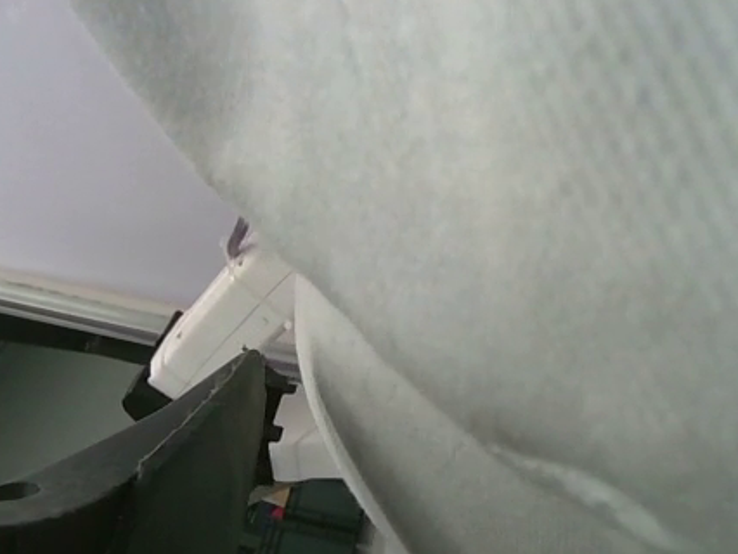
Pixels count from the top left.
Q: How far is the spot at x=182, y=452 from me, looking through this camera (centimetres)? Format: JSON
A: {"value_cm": 9.0}
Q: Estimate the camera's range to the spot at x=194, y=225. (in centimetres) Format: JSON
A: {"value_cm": 83.6}
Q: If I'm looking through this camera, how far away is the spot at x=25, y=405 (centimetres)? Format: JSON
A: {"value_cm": 319.3}
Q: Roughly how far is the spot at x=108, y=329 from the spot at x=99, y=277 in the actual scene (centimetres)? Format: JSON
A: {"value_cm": 7.5}
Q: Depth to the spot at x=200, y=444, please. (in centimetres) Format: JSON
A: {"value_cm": 9.7}
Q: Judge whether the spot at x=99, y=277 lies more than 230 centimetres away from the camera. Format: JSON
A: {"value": false}
